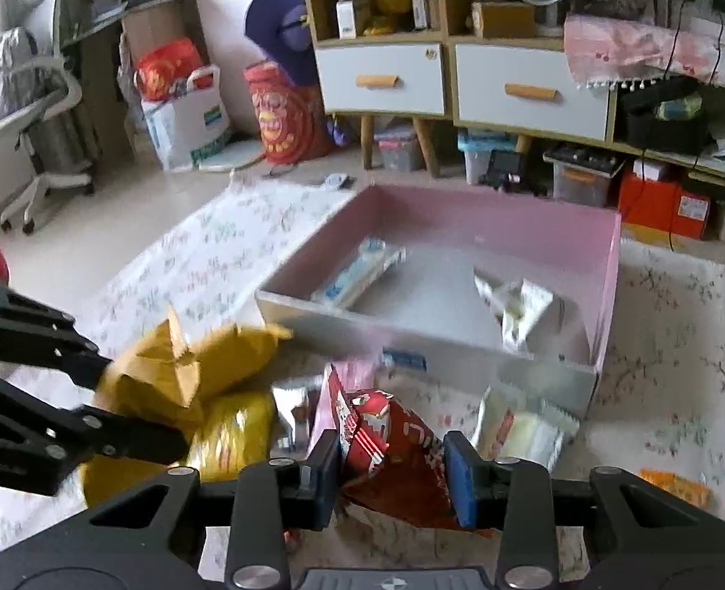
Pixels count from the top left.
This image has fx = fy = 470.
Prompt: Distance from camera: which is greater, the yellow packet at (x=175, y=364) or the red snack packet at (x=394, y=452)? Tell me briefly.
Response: The yellow packet, I'd say.

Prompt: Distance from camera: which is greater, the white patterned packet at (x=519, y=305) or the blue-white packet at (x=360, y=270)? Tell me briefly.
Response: The blue-white packet, I'd say.

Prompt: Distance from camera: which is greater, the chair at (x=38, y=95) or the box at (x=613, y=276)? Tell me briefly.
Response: The chair, I'd say.

